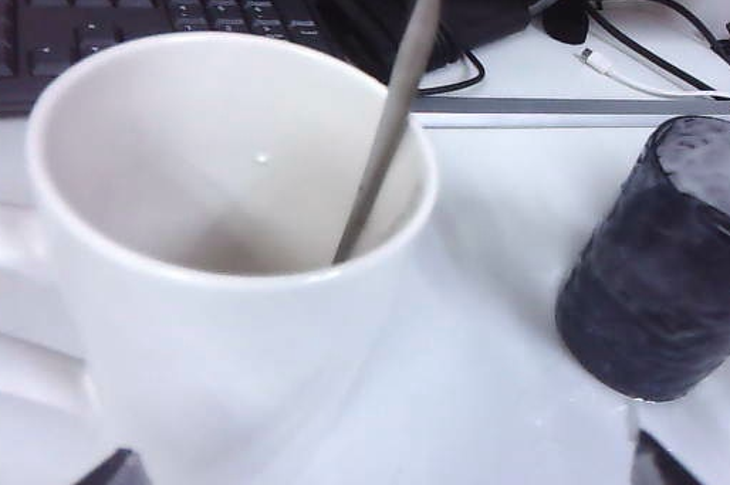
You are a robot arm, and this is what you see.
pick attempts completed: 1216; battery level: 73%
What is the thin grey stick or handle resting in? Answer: In the white mug.
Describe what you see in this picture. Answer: A white mug with a thin grey stick or handle in it stands on a white surface beside a dark, cylinder-shaped object, with a black keyboard and some cables behind.
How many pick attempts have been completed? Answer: 1216 pick attempts have been completed.
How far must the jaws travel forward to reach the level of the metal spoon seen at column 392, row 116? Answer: 8.7 cm forward.
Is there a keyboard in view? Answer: Yes, behind the mug.
